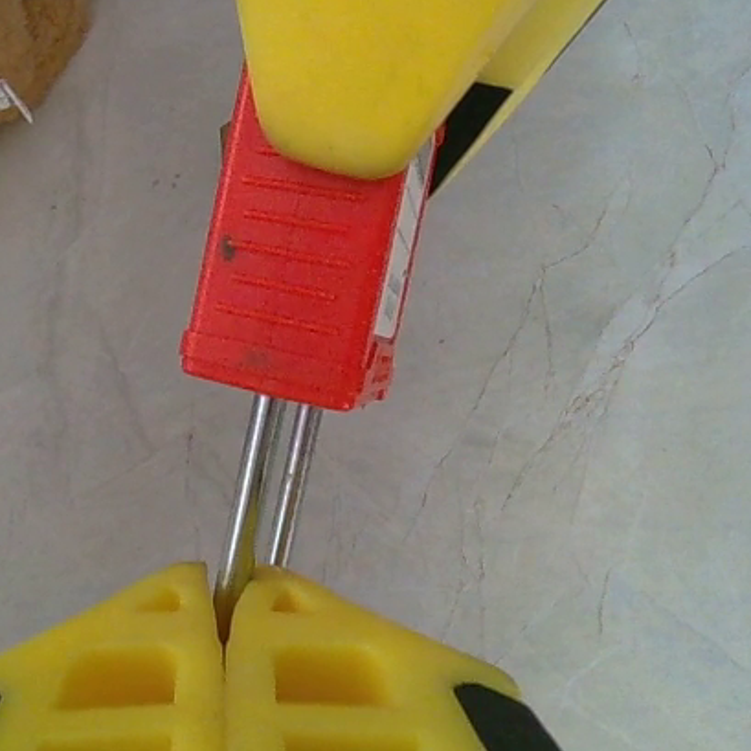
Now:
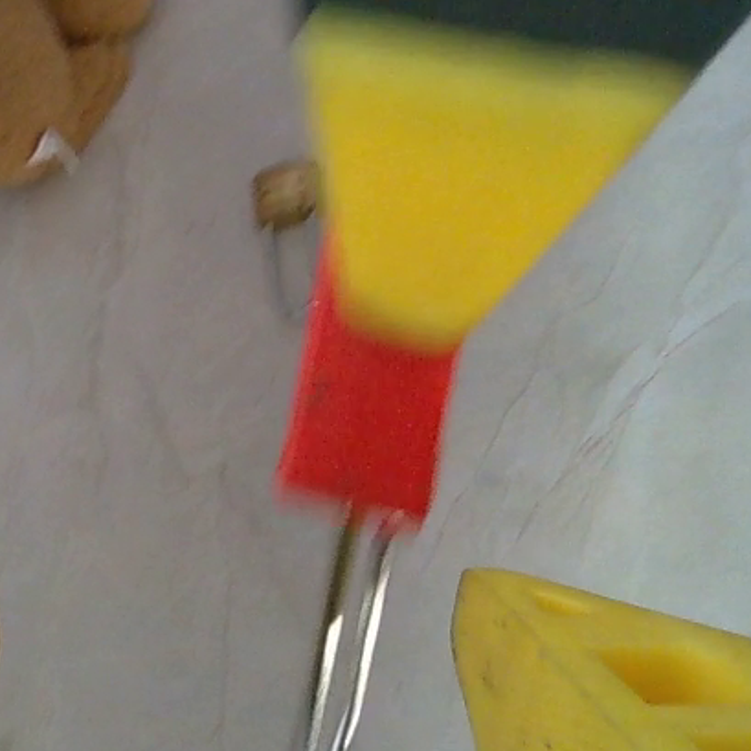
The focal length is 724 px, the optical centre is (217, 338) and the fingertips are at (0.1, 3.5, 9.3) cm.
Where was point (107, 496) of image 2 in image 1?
[66, 468]
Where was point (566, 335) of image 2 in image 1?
[554, 287]
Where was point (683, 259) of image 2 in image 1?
[676, 205]
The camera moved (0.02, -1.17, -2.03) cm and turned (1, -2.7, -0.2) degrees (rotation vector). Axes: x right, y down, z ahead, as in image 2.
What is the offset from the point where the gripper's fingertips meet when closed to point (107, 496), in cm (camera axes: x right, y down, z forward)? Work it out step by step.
In image 1: (66, 468)
Lens distortion: small
Corrected for the turn = (66, 468) rotated by (-1, 2.7, 0.2) degrees = (100, 479)
Disparity in y = 479 - 496 = -17 px
Pixels from centre = 479 - 338 = 141 px
Depth = (focal length · move down - pixels from centre · move ahead) / disparity = (724 · (-1.17) - 141 · (-2.03)) / (-17) = (-847.08 - (-286.23)) / (-17) = -560.85 / (-17) = 33.0 cm
Right of the camera = (x - centre x) · depth / focal length = (107 - 217) · 33.0 / 724 = -5.0 cm
Down from the camera = (y - centre y) · depth / focal length = (496 - 338) · 33.0 / 724 = 7.2 cm
From the fingertips = (right, down, depth) - fingertips = (-5.0, 7.2, 33.0) - (0.1, 3.5, 9.3) = (-5.1, 3.7, 23.7) cm
Would the fingertips close on that exact spot? no
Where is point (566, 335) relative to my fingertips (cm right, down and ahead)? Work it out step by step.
In image 1: (554, 287)
Lens distortion: small
Corrected for the turn = (554, 287) rotated by (-1, 2.7, 0.2) degrees = (596, 300)
Disparity in y = 300 - 335 = -35 px
Pixels from centre = 300 - 338 = -38 px
Depth = (focal length · move down - pixels from centre · move ahead) / disparity = (724 · (-1.17) - (-38) · (-2.03)) / (-35) = (-847.08 - 77.14) / (-35) = -924.22 / (-35) = 26.4 cm
Right of the camera = (x - centre x) · depth / focal length = (566 - 217) · 26.4 / 724 = 12.7 cm
Down from the camera = (y - centre y) · depth / focal length = (335 - 338) · 26.4 / 724 = -0.1 cm
From the fingertips = (right, down, depth) - fingertips = (12.7, -0.1, 26.4) - (0.1, 3.5, 9.3) = (12.6, -3.6, 17.1) cm
Would the fingertips close on that exact spot? no
